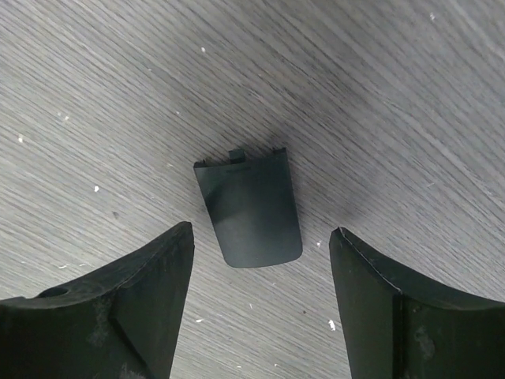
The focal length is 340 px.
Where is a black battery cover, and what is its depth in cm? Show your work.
Pixel: (251, 209)
Endpoints: (209, 215), (294, 199)
Apparent size = √((294 − 209)² + (215 − 199)²) = 86 px
Physical size ≈ 3.9 cm
Depth = focal length × physical size ÷ apparent size = 340 × 3.9 ÷ 86 = 15.4 cm
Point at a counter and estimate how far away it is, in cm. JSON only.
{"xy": [405, 118], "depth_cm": 13.1}
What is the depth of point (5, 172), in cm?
14.7
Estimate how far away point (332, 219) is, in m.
0.16
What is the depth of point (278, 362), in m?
0.22
